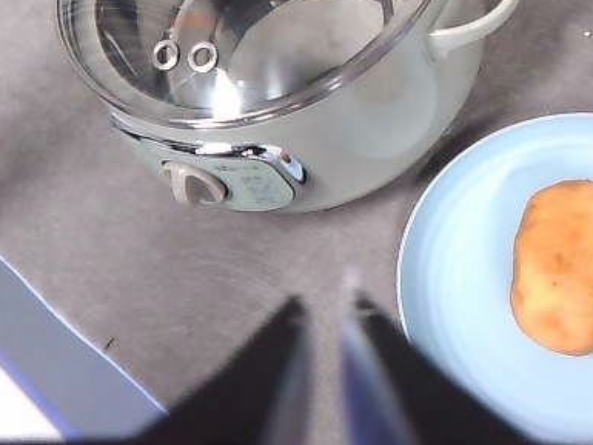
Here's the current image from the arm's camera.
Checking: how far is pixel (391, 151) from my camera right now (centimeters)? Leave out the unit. 39.5
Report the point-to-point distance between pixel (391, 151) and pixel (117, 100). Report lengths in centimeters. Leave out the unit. 15.5
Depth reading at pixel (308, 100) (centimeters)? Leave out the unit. 33.5
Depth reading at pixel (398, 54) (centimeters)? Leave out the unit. 33.9
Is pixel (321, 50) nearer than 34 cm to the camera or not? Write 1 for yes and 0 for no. 0
